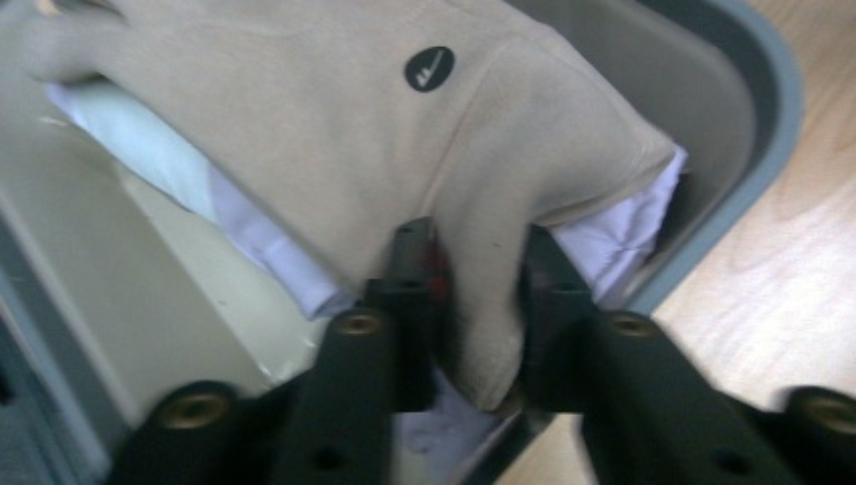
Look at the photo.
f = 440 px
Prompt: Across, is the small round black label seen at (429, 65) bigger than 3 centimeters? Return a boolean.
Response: false

